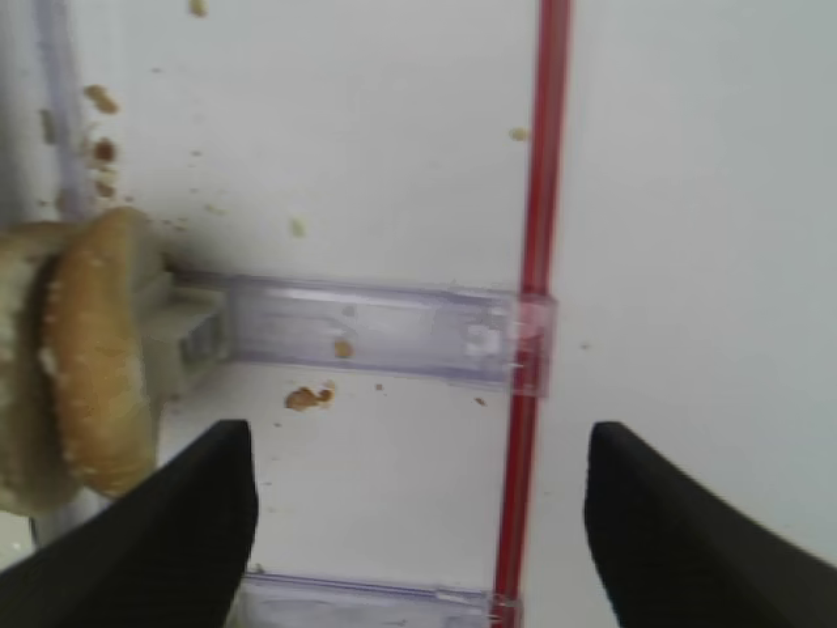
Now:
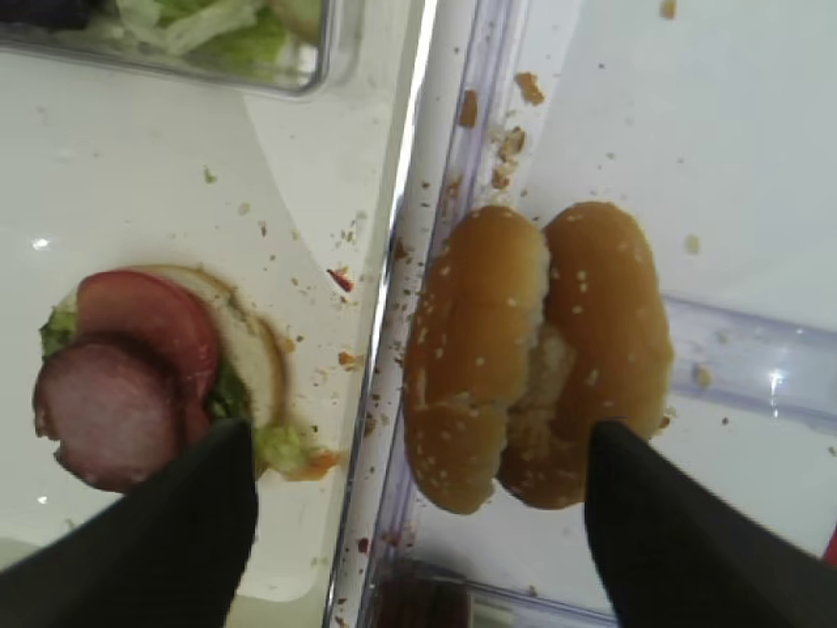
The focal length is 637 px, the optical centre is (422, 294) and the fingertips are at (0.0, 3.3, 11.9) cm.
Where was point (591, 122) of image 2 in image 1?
[168, 124]
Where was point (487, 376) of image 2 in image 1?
out of view
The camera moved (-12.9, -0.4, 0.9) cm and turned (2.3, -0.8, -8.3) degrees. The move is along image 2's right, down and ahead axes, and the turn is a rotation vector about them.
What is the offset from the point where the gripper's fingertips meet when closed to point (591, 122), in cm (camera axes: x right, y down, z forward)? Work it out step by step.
Match in image 1: (168, 124)
Lens distortion: small
With the camera's turn undone = (168, 124) rotated by (-2.3, 0.8, 8.3) degrees = (206, 118)
Disparity in x = 206 - 591 = -385 px
Pixels from centre = 206 - 422 = -216 px
Depth = (focal length * move right - pixels from centre * move ahead) / disparity = (637 * (-12.9) - (-216) * 0.9) / (-385) = (-8217.3 - (-194.4)) / (-385) = -8022.9 / (-385) = 20.8 cm
Right of the camera = (x - centre x) * depth / focal length = (591 - 422) * 20.8 / 637 = 5.5 cm
Down from the camera = (y - centre y) * depth / focal length = (122 - 294) * 20.8 / 637 = -5.6 cm
From the fingertips = (right, down, depth) - fingertips = (5.5, -5.6, 20.8) - (0.0, 3.3, 11.9) = (5.5, -8.9, 8.9) cm
Is that point where the fingertips would close? no
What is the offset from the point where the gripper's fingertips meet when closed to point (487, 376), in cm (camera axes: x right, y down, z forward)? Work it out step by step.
Match in image 1: out of view, so can't triangulate
Estimated depth: about 14.4 cm
Right of the camera = (x - centre x) * depth / focal length = (487 - 422) * 14.4 / 637 = 1.5 cm
Down from the camera = (y - centre y) * depth / focal length = (376 - 294) * 14.4 / 637 = 1.9 cm
From the fingertips = (right, down, depth) - fingertips = (1.5, 1.9, 14.4) - (0.0, 3.3, 11.9) = (1.5, -1.4, 2.5) cm
Is that point where the fingertips would close? no
